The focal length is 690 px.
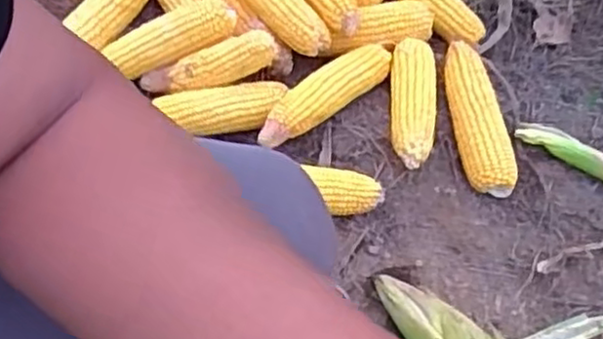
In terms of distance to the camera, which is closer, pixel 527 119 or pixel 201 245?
pixel 201 245

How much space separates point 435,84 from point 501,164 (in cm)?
14.0

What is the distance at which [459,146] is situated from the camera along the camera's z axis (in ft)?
2.86

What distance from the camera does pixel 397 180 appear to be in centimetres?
86.8

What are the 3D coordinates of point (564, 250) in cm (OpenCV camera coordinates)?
(31.2, 9.6, 81.3)

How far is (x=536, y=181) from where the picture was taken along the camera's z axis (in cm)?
87.9

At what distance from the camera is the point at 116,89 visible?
30.0 cm

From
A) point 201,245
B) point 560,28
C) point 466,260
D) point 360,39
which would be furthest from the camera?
point 560,28

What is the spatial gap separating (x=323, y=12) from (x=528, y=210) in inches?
14.10

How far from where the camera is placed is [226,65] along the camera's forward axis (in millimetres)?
872

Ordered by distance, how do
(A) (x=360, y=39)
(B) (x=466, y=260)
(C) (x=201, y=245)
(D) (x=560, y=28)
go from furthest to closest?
(D) (x=560, y=28) → (A) (x=360, y=39) → (B) (x=466, y=260) → (C) (x=201, y=245)

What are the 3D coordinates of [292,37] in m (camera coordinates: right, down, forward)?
(-0.012, -0.168, 0.891)

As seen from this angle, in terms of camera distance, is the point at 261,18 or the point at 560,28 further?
the point at 560,28

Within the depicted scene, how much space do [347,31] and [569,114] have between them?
31.6 cm

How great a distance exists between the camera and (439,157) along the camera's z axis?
887 mm

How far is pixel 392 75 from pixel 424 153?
0.12 meters

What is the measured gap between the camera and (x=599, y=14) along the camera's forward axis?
1.05 m

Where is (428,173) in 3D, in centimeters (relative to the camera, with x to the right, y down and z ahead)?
(16.2, 0.6, 87.8)

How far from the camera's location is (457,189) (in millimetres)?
874

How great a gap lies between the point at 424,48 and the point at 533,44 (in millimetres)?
193

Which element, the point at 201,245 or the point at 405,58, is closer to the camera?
the point at 201,245

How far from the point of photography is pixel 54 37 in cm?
29.8

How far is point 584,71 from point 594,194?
213 mm
